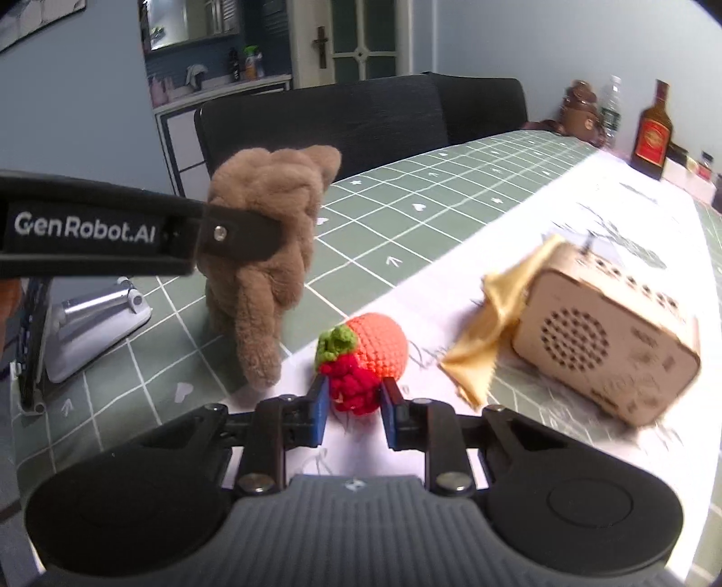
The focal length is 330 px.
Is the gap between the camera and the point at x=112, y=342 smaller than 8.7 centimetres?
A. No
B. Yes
A. No
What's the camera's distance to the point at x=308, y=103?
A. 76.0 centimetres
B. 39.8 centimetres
B. 39.8 centimetres
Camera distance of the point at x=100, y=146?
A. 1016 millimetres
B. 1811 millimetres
A. 1016 millimetres
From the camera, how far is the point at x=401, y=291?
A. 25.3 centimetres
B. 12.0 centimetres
A. 25.3 centimetres
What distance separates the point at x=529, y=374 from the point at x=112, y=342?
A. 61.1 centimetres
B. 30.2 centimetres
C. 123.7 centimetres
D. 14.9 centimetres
B. 30.2 centimetres
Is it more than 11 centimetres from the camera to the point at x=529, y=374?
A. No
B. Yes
B. Yes
